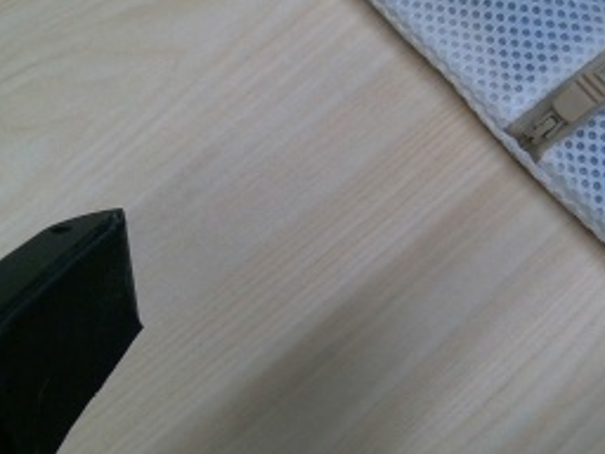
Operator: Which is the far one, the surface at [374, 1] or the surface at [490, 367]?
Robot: The surface at [374, 1]
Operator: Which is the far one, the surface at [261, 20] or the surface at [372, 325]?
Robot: The surface at [261, 20]
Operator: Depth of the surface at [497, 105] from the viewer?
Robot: About 16.7 cm
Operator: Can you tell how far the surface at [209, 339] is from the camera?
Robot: About 15.4 cm
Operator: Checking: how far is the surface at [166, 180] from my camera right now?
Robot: About 16.6 cm
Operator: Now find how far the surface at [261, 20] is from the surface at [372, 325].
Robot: About 11.1 cm
